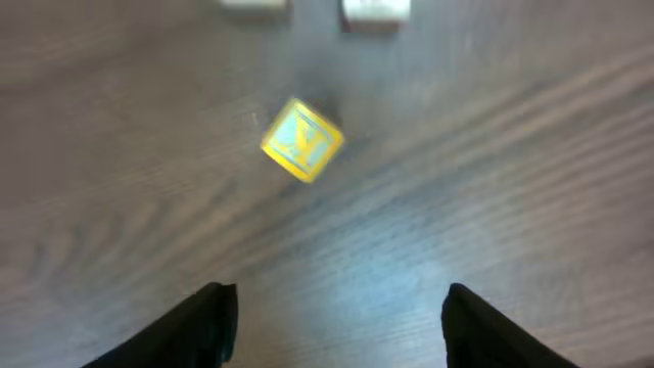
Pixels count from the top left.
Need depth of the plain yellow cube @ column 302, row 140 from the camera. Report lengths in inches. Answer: 6.2 inches.
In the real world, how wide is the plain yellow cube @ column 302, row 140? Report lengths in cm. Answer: 3.2 centimetres.
